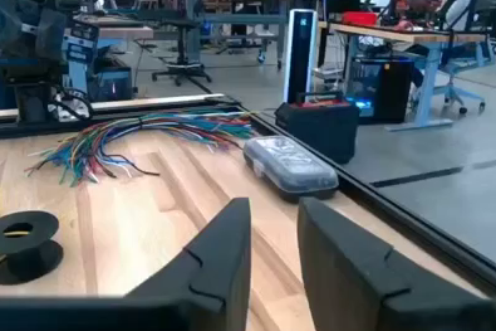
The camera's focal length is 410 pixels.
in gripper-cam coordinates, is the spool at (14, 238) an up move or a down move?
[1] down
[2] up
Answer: 1
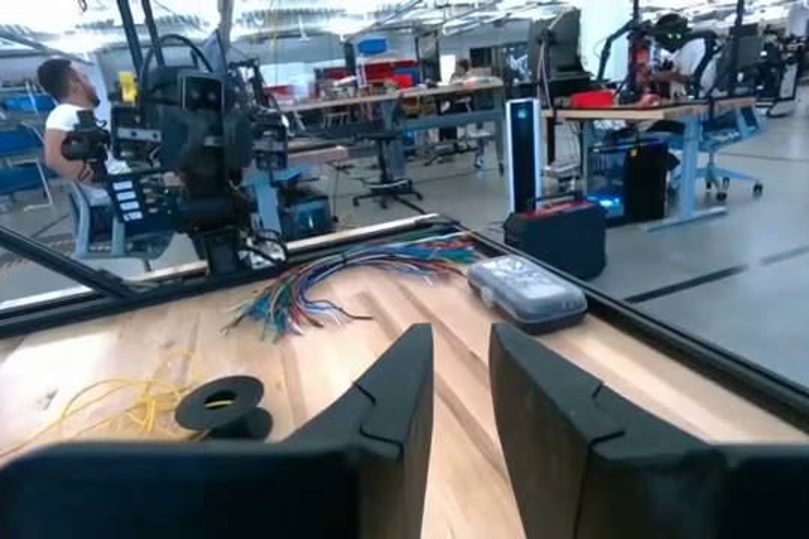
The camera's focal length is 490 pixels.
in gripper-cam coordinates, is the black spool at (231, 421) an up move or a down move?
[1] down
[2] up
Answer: 1
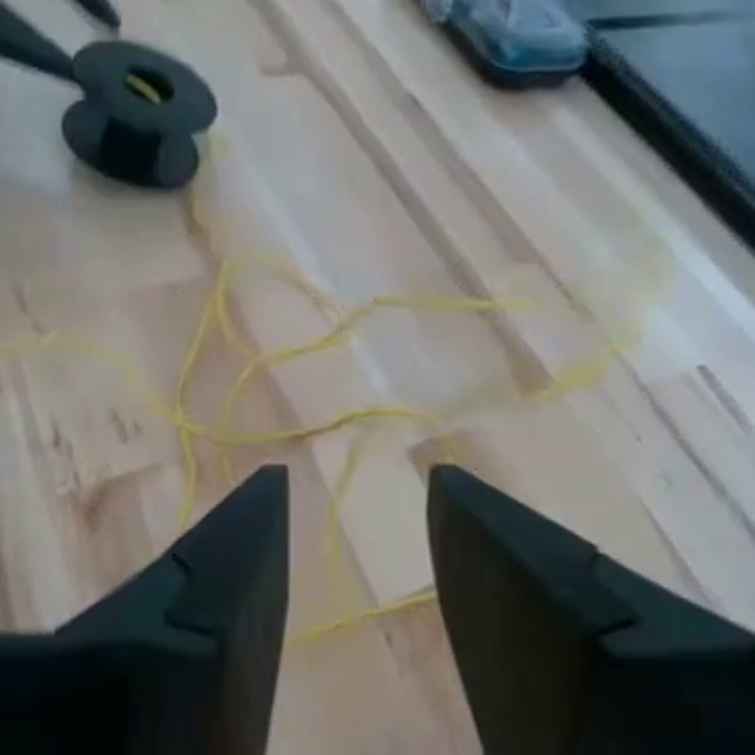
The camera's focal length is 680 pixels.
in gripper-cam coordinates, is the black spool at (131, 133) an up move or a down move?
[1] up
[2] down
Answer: 1
